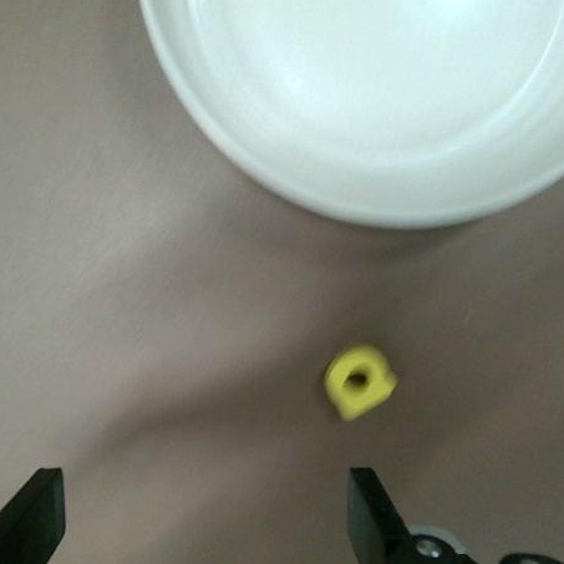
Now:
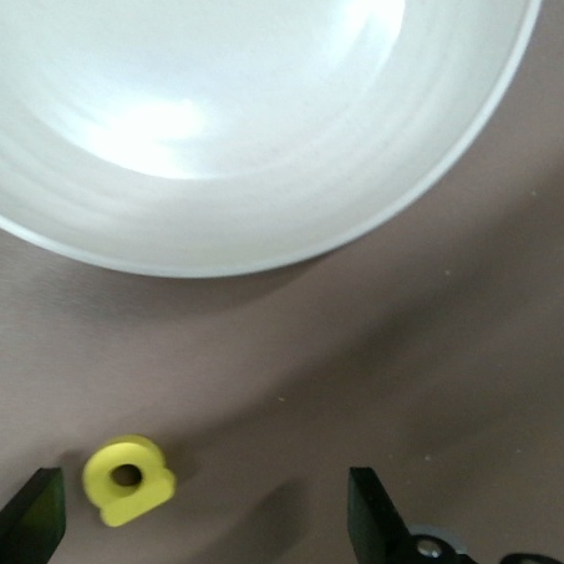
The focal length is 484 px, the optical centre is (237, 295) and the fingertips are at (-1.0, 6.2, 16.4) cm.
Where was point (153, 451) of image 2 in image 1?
[380, 357]
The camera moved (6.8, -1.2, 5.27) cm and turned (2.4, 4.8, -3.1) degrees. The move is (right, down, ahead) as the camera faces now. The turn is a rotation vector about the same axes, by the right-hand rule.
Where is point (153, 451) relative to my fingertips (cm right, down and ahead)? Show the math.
In image 1: (380, 357)
Lens distortion: small
With the camera's turn undone = (380, 357) rotated by (-2.4, -4.8, 3.1) degrees = (334, 383)
Parallax in x = 334 − 153 = 181 px
Pixels from centre = 334 − 237 = 97 px
Depth = (focal length × move right − pixels from centre × move ahead) ÷ parallax = (484 × 6.8 − 97 × 5.27) ÷ 181 = (3291.2 − 511.19) ÷ 181 = 2780.01 ÷ 181 = 15.4 cm
Right of the camera = (x − centre x) × depth ÷ focal length = (153 − 237) × 15.4 ÷ 484 = -2.7 cm
Down from the camera = (y − centre y) × depth ÷ focal length = (451 − 295) × 15.4 ÷ 484 = 5.0 cm
From the fingertips = (right, down, depth) − fingertips = (-2.7, 5.0, 15.4) − (-1.0, 6.2, 16.4) = (-1.7, -1.2, -1.0) cm
Between the fingers? maybe
